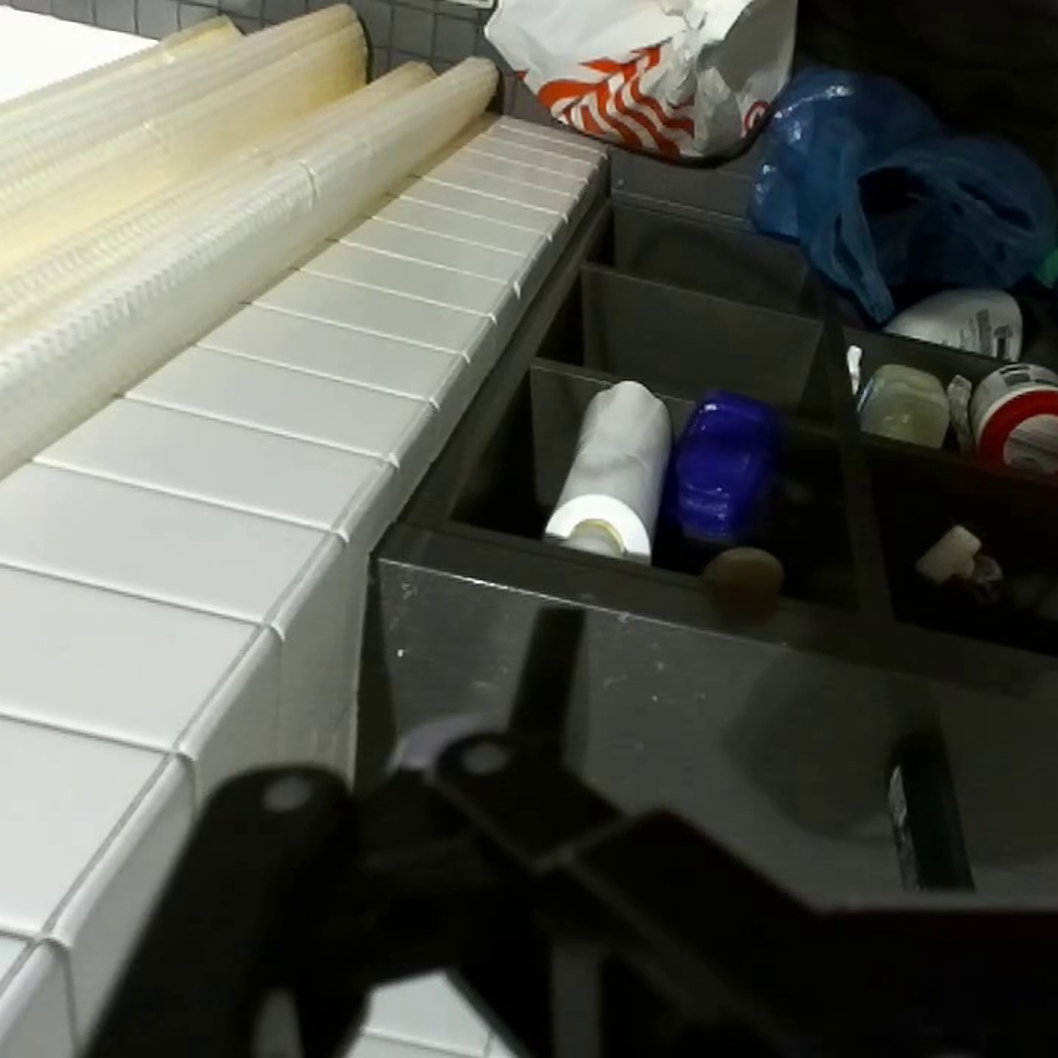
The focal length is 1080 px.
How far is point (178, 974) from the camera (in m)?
0.084
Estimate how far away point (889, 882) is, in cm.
61.7
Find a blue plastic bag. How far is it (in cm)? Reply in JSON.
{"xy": [913, 207], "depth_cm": 110.9}
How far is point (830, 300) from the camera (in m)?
1.108
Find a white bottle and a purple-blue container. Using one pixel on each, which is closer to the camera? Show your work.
White bottle: at (600, 523), depth ≈ 63.3 cm
Purple-blue container: at (723, 457), depth ≈ 78.1 cm
Comparison: 63.3 < 78.1
Answer: white bottle
